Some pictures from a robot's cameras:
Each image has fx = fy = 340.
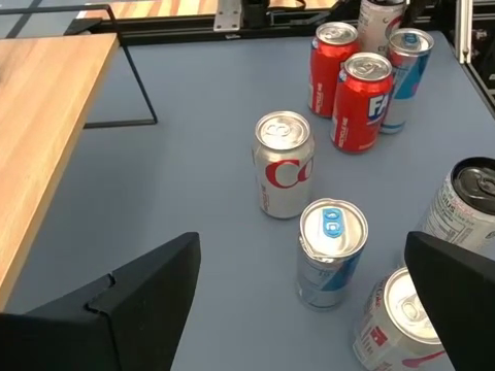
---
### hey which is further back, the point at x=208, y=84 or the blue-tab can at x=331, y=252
the point at x=208, y=84

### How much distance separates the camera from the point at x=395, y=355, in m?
~0.238m

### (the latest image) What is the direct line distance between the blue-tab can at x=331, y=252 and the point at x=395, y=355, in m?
~0.090m

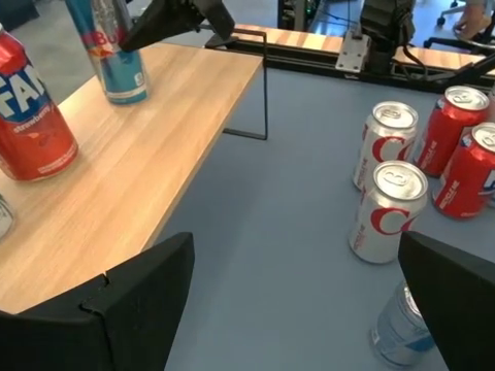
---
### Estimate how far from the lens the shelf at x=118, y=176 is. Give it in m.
~0.313m

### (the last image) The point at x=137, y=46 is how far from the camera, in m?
~0.332m

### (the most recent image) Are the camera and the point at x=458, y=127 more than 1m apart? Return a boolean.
false

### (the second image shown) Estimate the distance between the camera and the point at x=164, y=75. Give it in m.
~0.432m

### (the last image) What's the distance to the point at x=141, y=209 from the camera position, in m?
~0.288m

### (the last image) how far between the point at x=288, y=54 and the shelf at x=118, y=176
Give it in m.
~0.582m

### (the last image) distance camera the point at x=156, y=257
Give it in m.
~0.085m

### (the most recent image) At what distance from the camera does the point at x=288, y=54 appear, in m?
~0.767m

